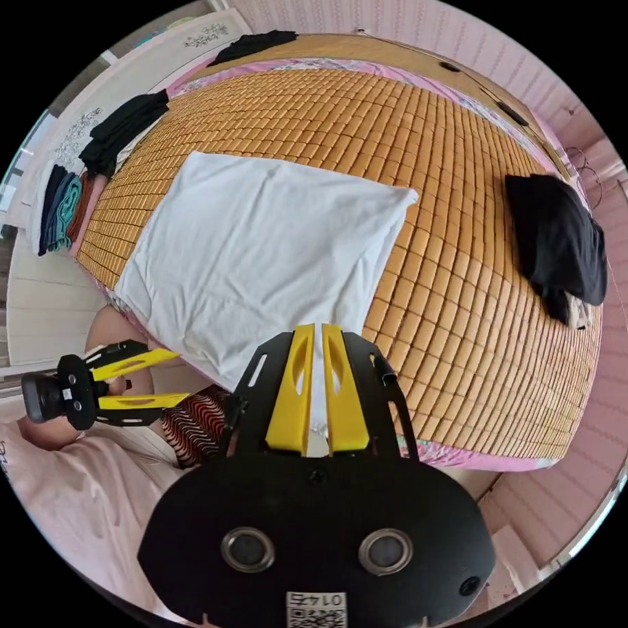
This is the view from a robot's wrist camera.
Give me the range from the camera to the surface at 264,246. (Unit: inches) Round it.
11in
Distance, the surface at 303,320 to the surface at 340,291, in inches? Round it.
2in
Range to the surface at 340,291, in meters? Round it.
0.24m
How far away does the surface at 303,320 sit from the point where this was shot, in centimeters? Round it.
25cm
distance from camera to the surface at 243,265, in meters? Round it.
0.28m
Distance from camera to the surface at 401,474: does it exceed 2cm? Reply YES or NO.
YES
